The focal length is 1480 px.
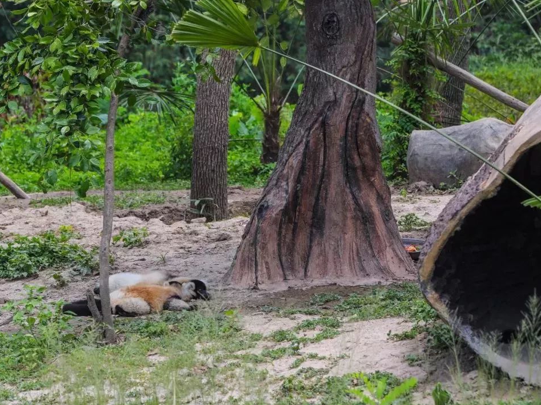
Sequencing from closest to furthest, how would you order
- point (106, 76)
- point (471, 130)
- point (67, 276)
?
1. point (106, 76)
2. point (67, 276)
3. point (471, 130)

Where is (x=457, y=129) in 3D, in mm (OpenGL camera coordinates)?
(2754, 1074, -21796)

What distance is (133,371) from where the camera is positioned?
777cm

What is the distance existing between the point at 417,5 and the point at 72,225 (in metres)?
6.58

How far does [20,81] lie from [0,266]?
5.26m

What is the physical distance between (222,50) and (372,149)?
6501 millimetres

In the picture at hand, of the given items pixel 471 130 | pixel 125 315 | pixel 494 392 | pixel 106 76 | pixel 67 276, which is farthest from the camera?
pixel 471 130

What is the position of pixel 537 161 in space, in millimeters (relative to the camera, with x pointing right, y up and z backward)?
(1492, 231, -8249)

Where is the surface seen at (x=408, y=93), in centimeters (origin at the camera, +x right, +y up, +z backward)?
(222, 175, -2372)

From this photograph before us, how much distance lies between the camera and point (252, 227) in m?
12.1

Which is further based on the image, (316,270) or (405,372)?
(316,270)

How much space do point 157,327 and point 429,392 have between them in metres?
3.10

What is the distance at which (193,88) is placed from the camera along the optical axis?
32228 millimetres

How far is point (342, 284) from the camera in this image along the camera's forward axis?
37.8 feet

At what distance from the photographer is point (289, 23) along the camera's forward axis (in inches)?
1965

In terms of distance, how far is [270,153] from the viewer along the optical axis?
2728 cm

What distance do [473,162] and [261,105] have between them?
11.8 metres

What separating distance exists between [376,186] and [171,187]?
1311cm

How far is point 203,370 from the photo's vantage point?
7983 millimetres

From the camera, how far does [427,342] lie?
8.14 meters

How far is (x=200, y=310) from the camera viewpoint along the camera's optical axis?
968 cm

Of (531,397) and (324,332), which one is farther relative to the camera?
(324,332)

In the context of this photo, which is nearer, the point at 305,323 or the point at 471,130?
the point at 305,323
